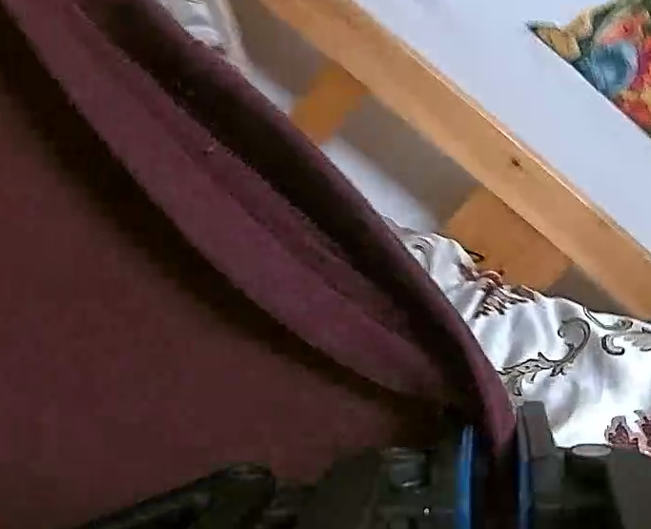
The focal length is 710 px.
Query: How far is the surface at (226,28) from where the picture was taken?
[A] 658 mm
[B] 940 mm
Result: [A]
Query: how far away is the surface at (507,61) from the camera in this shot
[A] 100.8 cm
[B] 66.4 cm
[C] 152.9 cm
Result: [B]
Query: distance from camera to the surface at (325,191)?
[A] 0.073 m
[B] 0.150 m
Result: [B]
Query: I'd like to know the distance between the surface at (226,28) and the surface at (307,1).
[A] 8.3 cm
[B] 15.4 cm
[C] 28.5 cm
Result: [A]
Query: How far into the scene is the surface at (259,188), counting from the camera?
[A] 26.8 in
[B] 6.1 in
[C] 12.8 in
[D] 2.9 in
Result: [B]
